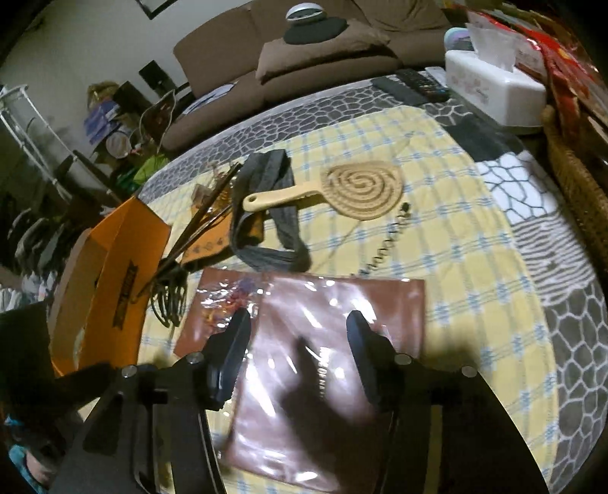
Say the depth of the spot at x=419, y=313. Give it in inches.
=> 6.1 inches.
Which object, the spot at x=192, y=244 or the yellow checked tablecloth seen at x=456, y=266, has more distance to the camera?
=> It would be the spot at x=192, y=244.
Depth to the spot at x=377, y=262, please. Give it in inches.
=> Depth: 7.7 inches.
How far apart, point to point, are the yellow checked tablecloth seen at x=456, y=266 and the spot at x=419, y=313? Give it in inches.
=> The distance is about 2.2 inches.
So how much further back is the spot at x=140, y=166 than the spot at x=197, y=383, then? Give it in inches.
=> 44.0 inches farther.
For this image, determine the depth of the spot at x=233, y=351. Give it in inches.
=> The spot at x=233, y=351 sits about 3.5 inches away.
